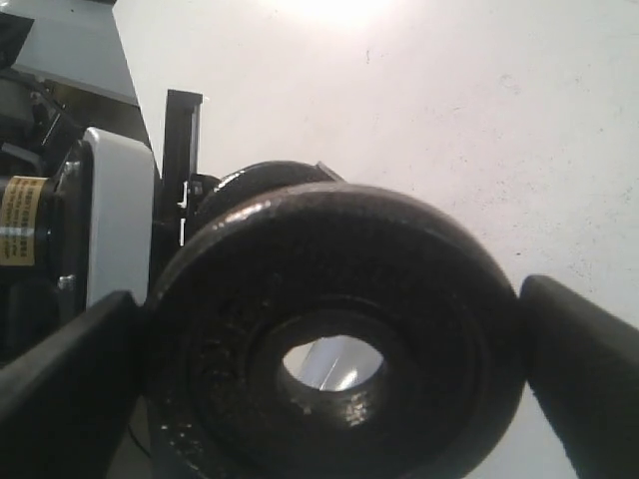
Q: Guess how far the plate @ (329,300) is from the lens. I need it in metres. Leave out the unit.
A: 0.101
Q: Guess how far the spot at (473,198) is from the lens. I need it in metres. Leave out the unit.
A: 0.331
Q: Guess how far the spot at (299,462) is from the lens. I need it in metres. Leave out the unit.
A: 0.105
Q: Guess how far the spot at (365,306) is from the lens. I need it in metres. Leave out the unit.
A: 0.101
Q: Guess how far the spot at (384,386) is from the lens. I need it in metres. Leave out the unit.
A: 0.105
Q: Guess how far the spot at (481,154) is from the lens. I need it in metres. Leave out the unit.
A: 0.336
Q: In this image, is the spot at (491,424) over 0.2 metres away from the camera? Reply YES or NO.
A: NO
